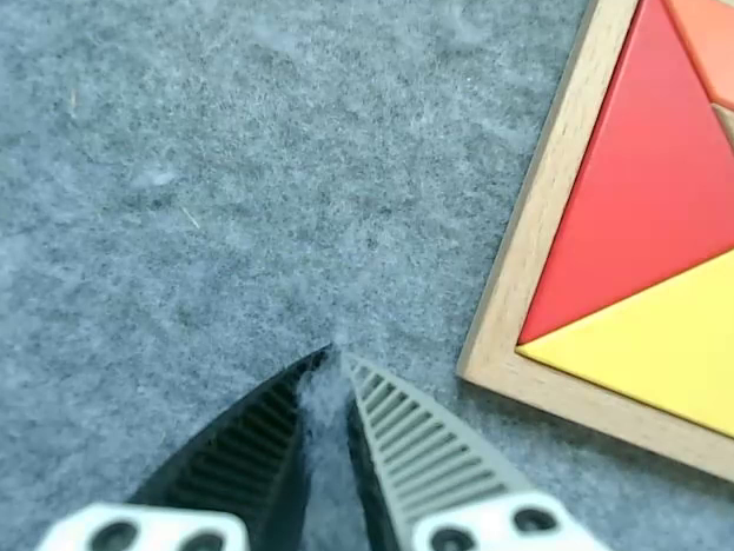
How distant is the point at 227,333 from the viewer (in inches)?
5.19

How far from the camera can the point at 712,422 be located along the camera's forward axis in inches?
4.97

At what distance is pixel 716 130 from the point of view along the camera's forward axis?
0.130m

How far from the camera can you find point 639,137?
0.129 metres

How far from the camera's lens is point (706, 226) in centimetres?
12.8

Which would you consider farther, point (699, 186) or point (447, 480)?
point (699, 186)

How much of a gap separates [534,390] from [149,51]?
0.126 meters

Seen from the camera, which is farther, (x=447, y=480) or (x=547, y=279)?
(x=547, y=279)

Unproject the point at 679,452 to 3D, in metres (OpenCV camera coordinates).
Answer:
(0.073, 0.042, 0.126)

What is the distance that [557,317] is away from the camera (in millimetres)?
126

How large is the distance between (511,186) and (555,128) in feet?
0.056

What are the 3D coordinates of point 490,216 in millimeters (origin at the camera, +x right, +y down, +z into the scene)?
(32, -15, 137)

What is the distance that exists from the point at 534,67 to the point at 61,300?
0.435 ft

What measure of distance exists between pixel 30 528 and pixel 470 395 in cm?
11.0

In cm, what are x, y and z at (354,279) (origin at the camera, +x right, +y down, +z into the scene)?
(-0.3, 0.1, 13.4)

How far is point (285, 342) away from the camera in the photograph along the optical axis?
0.133m

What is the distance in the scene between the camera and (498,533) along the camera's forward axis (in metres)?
0.071

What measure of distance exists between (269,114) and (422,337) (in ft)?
0.224

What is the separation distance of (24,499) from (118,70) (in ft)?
0.350

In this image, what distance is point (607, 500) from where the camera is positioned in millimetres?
133

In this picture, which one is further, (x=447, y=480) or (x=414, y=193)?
(x=414, y=193)
